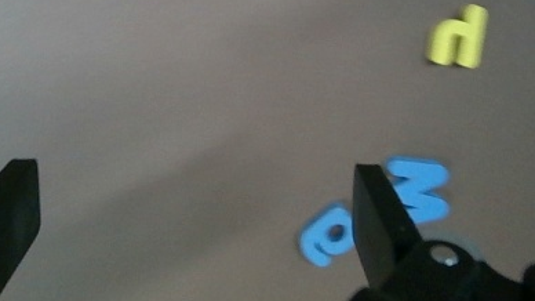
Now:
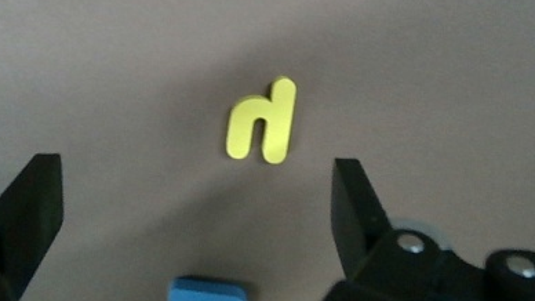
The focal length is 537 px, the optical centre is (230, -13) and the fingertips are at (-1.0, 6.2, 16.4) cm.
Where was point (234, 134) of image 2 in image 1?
[436, 46]
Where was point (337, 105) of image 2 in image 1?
[508, 24]
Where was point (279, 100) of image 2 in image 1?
[469, 20]
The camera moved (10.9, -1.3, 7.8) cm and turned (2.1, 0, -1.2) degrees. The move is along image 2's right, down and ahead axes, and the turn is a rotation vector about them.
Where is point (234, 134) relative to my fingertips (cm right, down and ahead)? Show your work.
Same point in image 1: (436, 46)
Lens distortion: small
With the camera's turn undone = (436, 46) rotated by (-2.1, 0, 1.2) degrees = (436, 70)
Shift in x = 436 − 234 = 202 px
Pixels from centre = 436 − 230 = 206 px
Depth = (focal length × move right − pixels from centre × move ahead) ÷ shift = (537 × 10.9 − 206 × 7.8) ÷ 202 = (5853.3 − 1606.8) ÷ 202 = 4246.5 ÷ 202 = 21.0 cm
Right of the camera = (x − centre x) × depth ÷ focal length = (234 − 230) × 21.0 ÷ 537 = 0.2 cm
Down from the camera = (y − centre y) × depth ÷ focal length = (134 − (-13)) × 21.0 ÷ 537 = 5.7 cm
Offset = (right, down, depth) − fingertips = (0.2, 5.7, 21.0) − (-1.0, 6.2, 16.4) = (1.2, -0.5, 4.6) cm
Would the fingertips close on that exact spot? no
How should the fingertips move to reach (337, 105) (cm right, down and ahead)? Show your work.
Same point in image 1: (508, 24)
Lens distortion: small
With the camera's turn undone = (508, 24) rotated by (-2.1, 0, 1.2) degrees = (508, 50)
Shift in x = 508 − 337 = 171 px
Pixels from centre = 508 − 230 = 278 px
Depth = (focal length × move right − pixels from centre × move ahead) ÷ shift = (537 × 10.9 − 278 × 7.8) ÷ 171 = (5853.3 − 2168.4) ÷ 171 = 3684.9 ÷ 171 = 21.5 cm
Right of the camera = (x − centre x) × depth ÷ focal length = (337 − 230) × 21.5 ÷ 537 = 4.3 cm
Down from the camera = (y − centre y) × depth ÷ focal length = (105 − (-13)) × 21.5 ÷ 537 = 4.7 cm
Offset = (right, down, depth) − fingertips = (4.3, 4.7, 21.5) − (-1.0, 6.2, 16.4) = (5.3, -1.5, 5.1) cm
Would the fingertips close on that exact spot? no
